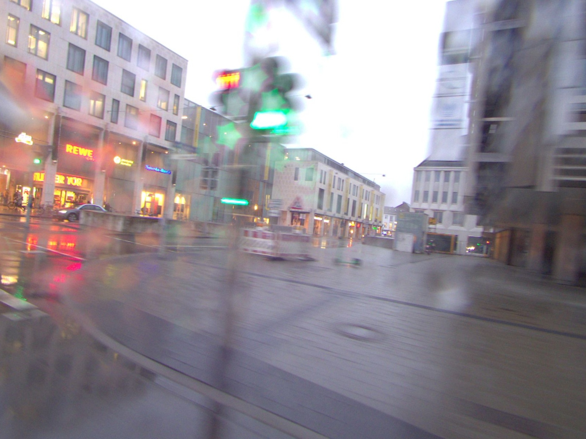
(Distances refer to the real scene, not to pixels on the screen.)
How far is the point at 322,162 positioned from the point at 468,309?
213ft

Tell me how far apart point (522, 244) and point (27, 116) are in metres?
46.5

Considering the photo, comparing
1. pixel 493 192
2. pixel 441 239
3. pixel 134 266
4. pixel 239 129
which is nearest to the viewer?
pixel 239 129

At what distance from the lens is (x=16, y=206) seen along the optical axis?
36711 mm

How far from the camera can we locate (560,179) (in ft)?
30.6

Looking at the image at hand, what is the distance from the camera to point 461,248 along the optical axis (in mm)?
57859

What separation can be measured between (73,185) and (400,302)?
143 feet

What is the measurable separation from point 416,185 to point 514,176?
174 feet

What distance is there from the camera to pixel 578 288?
51.6ft

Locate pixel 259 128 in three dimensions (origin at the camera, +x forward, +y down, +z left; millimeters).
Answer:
(3907, -942, 370)

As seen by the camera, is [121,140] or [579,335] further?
[121,140]

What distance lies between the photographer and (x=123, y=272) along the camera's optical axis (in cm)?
816

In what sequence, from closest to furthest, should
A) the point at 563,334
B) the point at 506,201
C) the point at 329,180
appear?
the point at 563,334
the point at 506,201
the point at 329,180

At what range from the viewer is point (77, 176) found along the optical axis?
41247 mm

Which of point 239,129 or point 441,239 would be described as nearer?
point 239,129

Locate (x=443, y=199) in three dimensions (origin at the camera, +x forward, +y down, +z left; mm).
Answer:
(59983, -3148, -24412)

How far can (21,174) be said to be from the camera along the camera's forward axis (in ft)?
139

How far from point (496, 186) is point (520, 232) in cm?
1754

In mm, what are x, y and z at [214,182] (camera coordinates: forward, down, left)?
(23848, -2389, 5233)

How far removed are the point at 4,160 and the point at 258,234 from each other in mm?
32992

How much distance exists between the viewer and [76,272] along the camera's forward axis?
24.9 feet

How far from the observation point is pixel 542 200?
13166mm

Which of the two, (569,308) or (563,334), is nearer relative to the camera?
(563,334)
